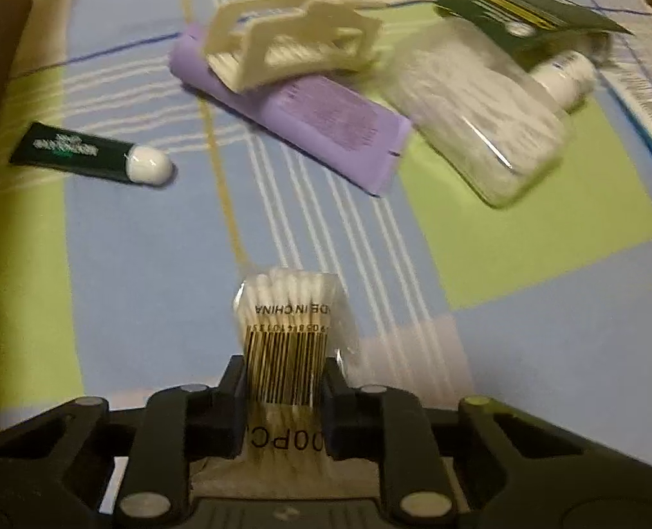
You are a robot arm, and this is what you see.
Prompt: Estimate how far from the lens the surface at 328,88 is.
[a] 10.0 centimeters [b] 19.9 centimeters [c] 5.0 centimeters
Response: [b]

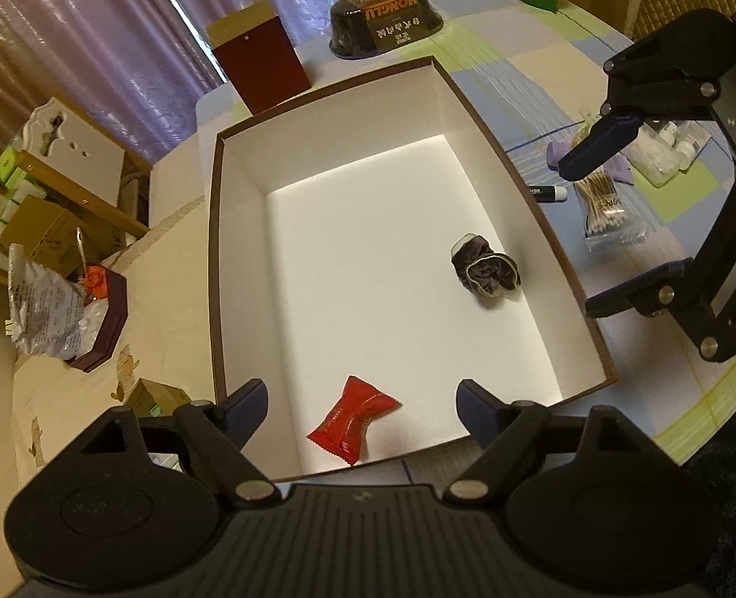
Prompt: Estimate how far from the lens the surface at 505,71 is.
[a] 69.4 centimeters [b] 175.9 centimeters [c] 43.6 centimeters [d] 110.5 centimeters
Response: [c]

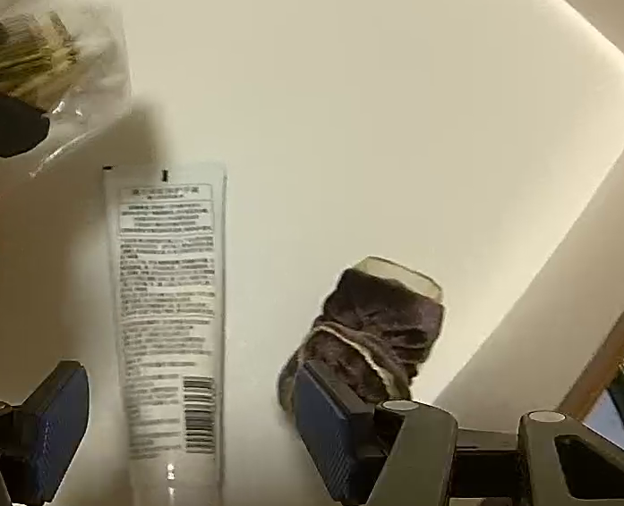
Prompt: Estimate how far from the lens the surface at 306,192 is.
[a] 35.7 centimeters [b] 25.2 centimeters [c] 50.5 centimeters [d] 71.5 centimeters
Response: [b]

